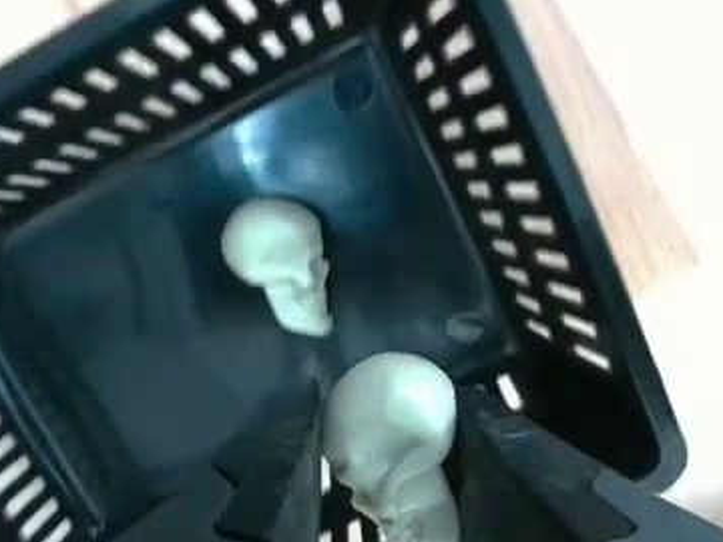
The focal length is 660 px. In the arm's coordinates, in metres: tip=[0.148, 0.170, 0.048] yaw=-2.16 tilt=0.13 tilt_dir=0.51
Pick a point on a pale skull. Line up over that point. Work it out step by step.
Pale skull: pixel (392, 442)
Going straight down, the gripper lands at: (400, 421)
Offset right in the picture ≈ 0.000 m
Offset up in the picture ≈ 0.002 m
Picture right, in the arm's axes = (cos(yaw), sin(yaw)) = (cos(-2.16), sin(-2.16)) = (-0.556, -0.831)
Picture up, in the arm's axes = (-sin(yaw), cos(yaw)) = (0.831, -0.556)
Move = offset right × picture right + offset up × picture up = 0.000 × (-0.556, -0.831) + 0.002 × (0.831, -0.556) = (0.002, -0.001) m
Goal = tip + move = (0.148, 0.170) + (0.002, -0.001) = (0.150, 0.169) m
Distance to move = √(0.002² + (-0.001)²) = 0.002 m
Lined up already (within 0.02 m)? 0.002 < 0.02, so yes
